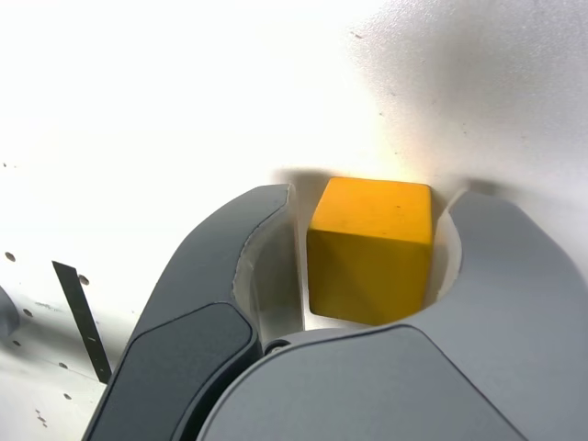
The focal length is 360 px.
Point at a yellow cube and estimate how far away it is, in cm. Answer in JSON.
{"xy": [370, 230], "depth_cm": 11.6}
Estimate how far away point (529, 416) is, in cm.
4.9
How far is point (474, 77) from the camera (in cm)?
11.6
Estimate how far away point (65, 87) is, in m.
0.166
